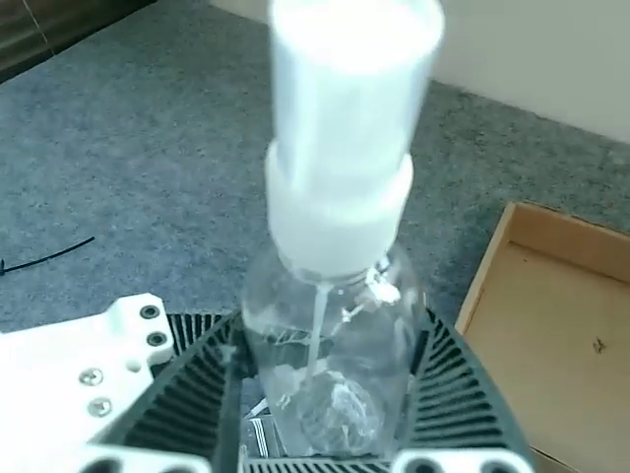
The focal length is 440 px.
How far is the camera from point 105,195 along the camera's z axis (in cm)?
40.5

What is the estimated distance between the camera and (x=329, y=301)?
100 mm

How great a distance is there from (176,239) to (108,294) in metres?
0.07

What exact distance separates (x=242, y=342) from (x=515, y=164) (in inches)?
13.28

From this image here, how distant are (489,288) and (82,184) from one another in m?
0.37

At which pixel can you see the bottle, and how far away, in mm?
(324, 335), 104 mm

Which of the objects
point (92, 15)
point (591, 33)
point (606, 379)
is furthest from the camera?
point (92, 15)

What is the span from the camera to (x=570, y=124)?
0.41 meters

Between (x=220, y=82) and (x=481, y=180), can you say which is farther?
(x=220, y=82)

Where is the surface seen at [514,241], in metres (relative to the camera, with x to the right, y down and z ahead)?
(0.140, 0.004, 0.332)

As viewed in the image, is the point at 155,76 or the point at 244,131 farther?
the point at 155,76

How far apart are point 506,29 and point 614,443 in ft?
1.11

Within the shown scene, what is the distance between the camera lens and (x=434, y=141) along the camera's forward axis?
1.347ft

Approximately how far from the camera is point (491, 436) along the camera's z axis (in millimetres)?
83

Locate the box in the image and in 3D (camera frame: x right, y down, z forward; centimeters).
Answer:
[551, 325], at (14.8, 5.8, 29.3)

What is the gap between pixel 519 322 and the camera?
0.971 feet

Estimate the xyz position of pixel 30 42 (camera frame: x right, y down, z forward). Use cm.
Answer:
(-36.5, -23.9, 54.4)

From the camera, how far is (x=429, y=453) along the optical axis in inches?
2.97

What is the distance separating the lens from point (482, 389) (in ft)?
0.30
